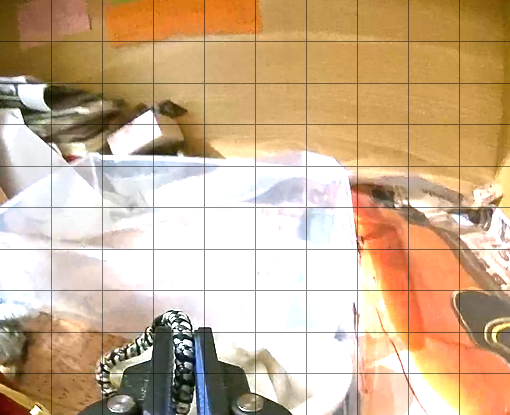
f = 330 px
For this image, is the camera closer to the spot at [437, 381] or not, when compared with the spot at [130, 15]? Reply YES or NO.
YES
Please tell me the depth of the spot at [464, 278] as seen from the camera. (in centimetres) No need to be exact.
27 cm
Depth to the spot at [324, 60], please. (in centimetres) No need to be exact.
37 cm
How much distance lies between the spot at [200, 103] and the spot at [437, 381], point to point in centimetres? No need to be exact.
40 cm
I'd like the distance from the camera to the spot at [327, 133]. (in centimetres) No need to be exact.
41 cm
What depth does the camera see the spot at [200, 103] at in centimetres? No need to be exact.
42 cm
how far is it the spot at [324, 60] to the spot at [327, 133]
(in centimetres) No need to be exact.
9 cm
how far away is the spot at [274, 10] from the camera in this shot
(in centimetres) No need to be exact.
35 cm
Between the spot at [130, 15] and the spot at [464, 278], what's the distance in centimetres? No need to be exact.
49 cm
